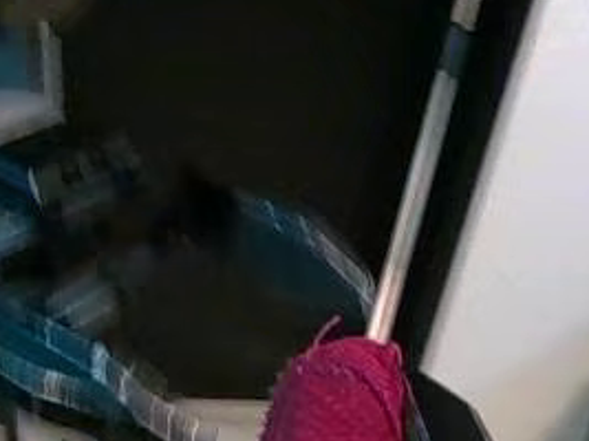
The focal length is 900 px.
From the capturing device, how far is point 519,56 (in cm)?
109.4

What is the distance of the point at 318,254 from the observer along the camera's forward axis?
0.247 m

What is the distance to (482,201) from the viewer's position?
1178 millimetres

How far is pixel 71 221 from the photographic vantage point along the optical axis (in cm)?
24.7

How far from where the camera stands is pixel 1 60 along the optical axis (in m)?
0.252

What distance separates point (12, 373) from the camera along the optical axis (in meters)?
0.217

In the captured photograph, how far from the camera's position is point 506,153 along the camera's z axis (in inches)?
45.26

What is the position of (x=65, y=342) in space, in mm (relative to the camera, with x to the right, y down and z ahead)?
(-55, 29, 214)

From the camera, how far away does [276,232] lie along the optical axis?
9.98 inches

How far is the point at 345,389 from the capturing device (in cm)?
8.2
